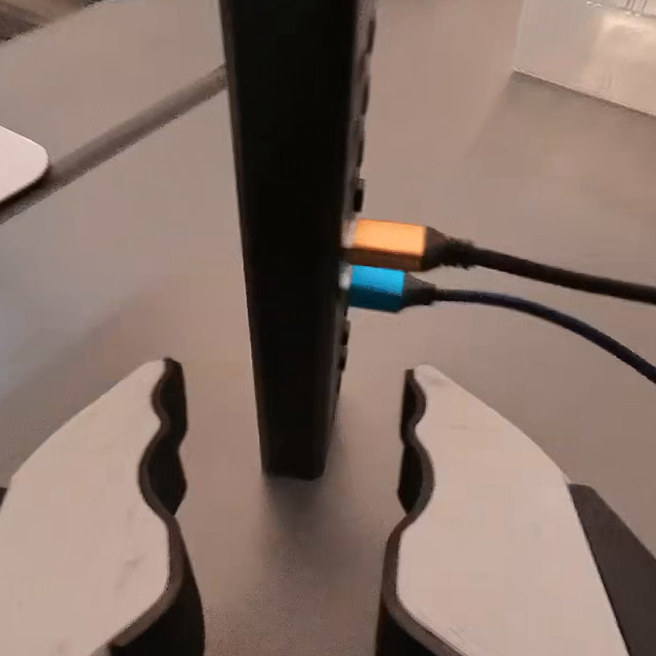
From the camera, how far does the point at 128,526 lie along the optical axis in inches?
3.12

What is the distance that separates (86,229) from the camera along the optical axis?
30.9 centimetres

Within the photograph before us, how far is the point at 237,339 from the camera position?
26.0 cm

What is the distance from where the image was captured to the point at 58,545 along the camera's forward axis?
0.247 ft

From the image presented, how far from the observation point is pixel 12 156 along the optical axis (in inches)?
13.65

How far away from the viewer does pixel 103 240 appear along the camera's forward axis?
30.4 cm

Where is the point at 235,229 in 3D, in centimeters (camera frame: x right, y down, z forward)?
(-5.0, -4.7, 31.4)

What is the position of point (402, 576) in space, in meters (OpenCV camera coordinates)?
(0.009, 0.033, 0.073)

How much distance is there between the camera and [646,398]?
0.810 feet

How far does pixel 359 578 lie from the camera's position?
187 millimetres

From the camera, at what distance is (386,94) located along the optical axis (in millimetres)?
419
